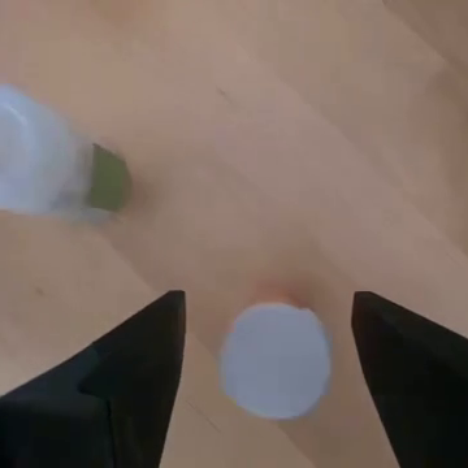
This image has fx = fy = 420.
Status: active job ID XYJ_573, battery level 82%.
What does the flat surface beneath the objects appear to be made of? Wood
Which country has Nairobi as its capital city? Kenya
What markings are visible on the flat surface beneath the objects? The surface shows faint diagonal lines and a few small dark marks.
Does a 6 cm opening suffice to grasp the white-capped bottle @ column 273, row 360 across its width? Yes.
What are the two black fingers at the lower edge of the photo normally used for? Gripping and holding objects
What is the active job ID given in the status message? The active job ID is XYJ_573.
